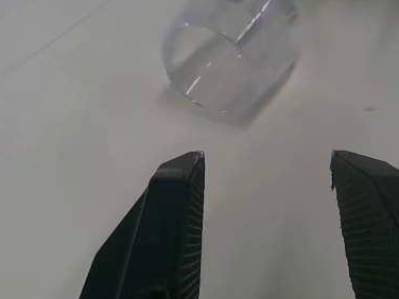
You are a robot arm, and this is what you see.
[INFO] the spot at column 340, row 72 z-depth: 0.248 meters
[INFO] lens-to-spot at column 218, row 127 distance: 0.232 meters
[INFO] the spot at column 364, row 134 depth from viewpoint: 0.215 meters
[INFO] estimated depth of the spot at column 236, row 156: 0.217 meters
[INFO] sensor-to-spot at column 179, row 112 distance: 0.242 meters
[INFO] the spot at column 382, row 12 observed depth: 0.281 meters
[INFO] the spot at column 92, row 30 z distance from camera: 0.307 meters
